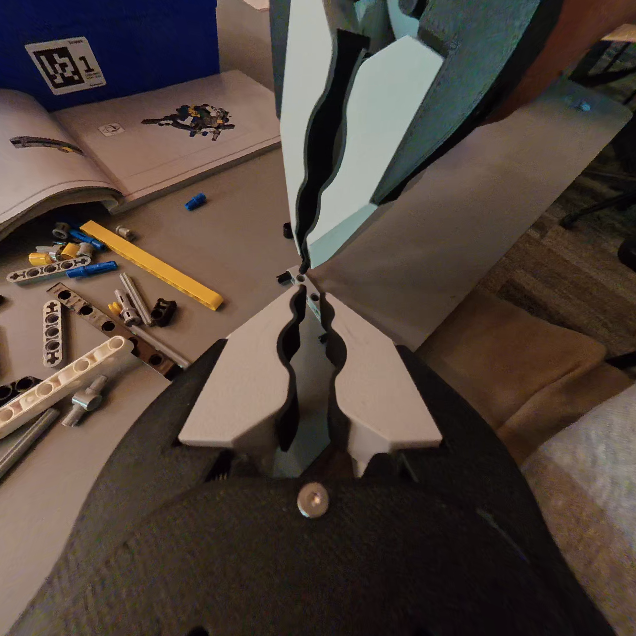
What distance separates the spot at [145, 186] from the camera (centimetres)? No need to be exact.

about 19cm

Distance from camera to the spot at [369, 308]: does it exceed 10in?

no

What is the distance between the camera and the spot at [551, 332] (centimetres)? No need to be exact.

about 22cm

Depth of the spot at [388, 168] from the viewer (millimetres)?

about 87mm

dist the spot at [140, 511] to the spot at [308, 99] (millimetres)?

about 131mm

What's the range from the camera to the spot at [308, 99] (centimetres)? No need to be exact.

about 10cm

